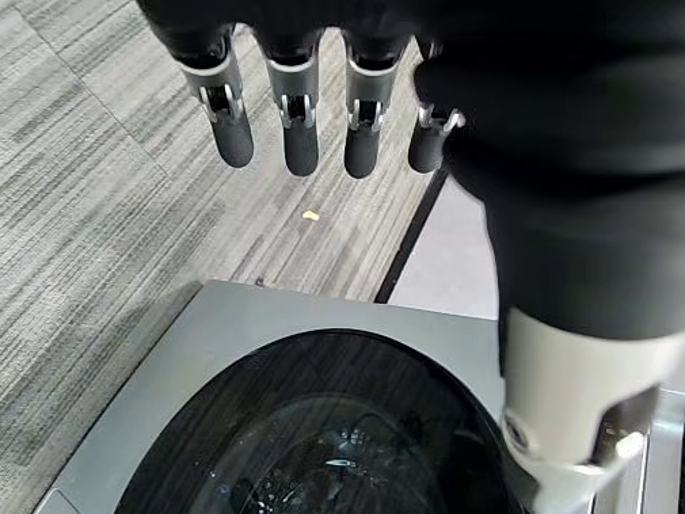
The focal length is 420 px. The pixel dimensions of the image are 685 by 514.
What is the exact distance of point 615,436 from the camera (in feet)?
0.247

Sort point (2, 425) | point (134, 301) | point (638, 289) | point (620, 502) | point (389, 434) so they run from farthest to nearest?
point (134, 301)
point (2, 425)
point (389, 434)
point (620, 502)
point (638, 289)

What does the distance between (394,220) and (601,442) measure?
49.72 inches

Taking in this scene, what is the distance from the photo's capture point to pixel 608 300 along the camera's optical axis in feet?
0.201

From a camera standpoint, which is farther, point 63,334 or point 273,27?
point 63,334

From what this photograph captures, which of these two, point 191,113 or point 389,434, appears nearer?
point 389,434

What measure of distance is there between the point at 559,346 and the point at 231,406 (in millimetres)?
512

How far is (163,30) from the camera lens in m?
0.092

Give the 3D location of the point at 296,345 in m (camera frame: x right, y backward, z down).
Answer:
(-0.058, -0.534, 0.112)

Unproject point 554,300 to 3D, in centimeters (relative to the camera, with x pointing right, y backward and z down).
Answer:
(3.4, -6.6, 0.7)

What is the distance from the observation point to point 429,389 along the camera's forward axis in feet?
1.393

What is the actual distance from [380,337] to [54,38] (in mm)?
596

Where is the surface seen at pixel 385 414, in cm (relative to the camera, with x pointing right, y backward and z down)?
(4.6, -43.5, 16.4)

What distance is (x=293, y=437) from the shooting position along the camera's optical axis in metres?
0.468

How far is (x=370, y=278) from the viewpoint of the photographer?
1.242 m

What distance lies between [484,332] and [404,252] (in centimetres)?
84.3

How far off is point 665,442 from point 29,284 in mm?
741

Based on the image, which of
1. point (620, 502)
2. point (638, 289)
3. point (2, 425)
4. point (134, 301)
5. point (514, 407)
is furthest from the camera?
point (134, 301)

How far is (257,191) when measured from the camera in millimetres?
880

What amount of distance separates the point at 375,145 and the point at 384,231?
1125mm

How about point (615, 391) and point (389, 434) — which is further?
point (389, 434)

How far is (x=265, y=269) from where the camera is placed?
2.987 ft

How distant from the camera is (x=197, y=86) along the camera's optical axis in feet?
0.433
